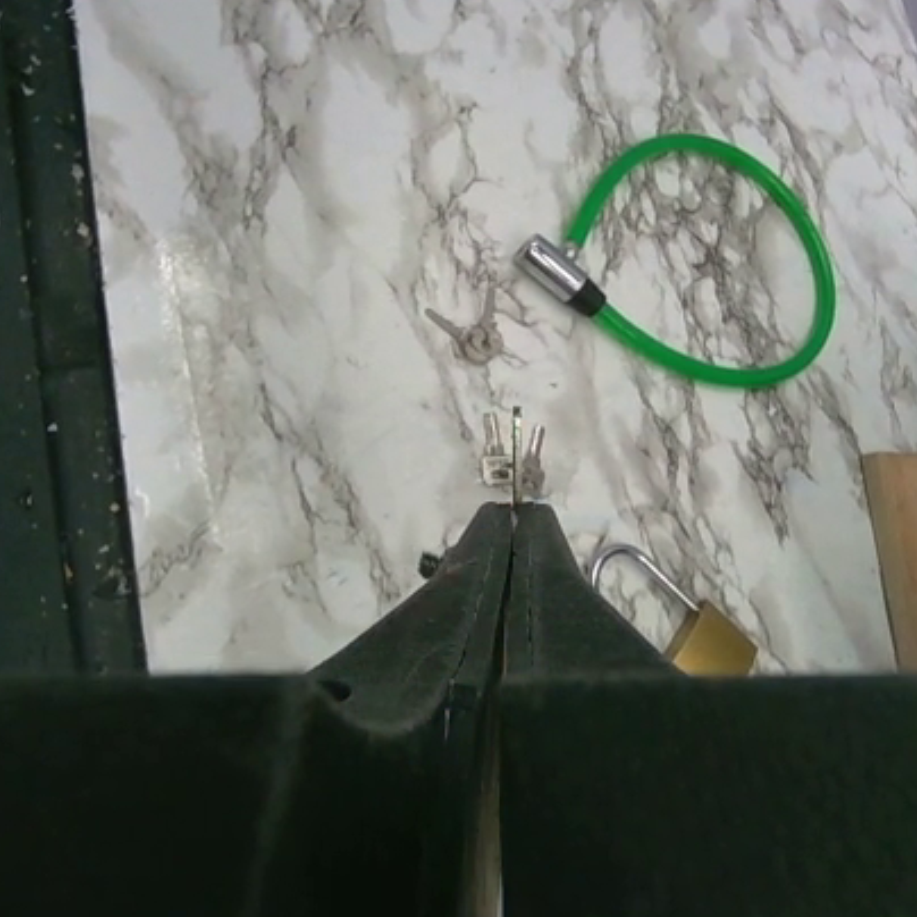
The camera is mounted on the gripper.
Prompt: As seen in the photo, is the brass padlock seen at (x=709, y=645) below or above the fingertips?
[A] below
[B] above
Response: A

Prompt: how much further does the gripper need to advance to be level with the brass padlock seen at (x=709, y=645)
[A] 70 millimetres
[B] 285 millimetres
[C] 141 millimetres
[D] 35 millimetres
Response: C

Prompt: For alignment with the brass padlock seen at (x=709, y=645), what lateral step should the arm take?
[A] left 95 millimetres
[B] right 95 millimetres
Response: B

